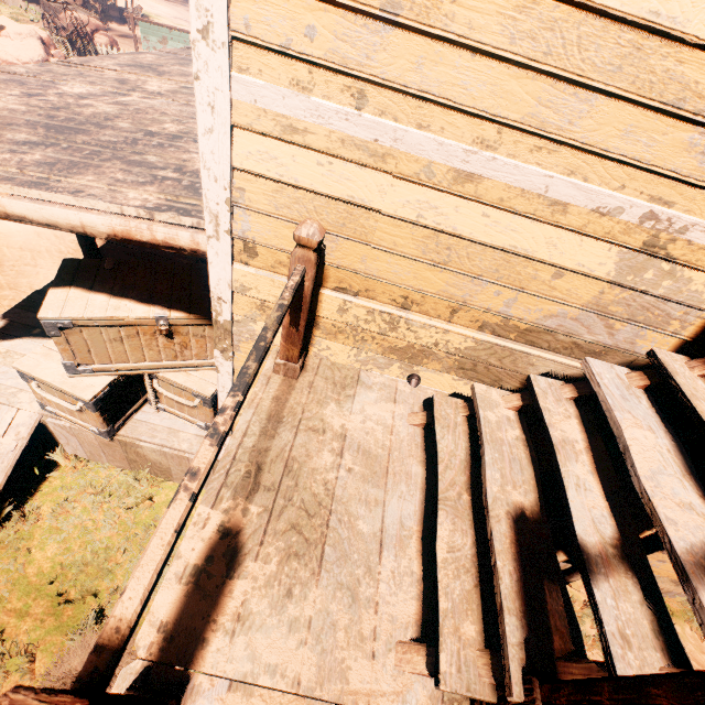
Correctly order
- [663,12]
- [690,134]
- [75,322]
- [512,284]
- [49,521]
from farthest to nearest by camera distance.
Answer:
[49,521] > [75,322] > [512,284] > [690,134] > [663,12]

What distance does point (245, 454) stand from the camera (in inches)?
84.6

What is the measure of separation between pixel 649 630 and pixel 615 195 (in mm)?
1917

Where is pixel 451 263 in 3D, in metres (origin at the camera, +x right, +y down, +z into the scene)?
(0.61, -0.55, 2.17)

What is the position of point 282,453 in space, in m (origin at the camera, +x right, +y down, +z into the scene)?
(-0.44, 0.63, 2.21)

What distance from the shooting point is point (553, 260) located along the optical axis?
6.76 feet

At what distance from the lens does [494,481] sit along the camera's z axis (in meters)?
1.91

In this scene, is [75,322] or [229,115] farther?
[75,322]

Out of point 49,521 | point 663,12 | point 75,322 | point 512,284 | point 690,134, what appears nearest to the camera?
point 663,12

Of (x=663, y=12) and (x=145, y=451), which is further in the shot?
(x=145, y=451)

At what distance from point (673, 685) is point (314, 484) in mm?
1613

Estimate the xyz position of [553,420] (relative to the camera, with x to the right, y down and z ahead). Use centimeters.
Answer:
(114, 39, 201)

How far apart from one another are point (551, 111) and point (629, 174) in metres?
0.52

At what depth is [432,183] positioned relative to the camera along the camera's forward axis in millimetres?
1879

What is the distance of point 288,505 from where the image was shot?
2.00 metres

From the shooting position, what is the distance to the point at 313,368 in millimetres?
2754

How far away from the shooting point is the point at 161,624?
1.54m

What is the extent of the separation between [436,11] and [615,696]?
8.03 ft

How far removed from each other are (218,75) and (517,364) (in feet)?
8.28

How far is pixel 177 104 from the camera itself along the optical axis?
4414 mm

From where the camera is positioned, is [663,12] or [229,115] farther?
[229,115]

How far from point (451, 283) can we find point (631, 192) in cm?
99

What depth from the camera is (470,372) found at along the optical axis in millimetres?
2773
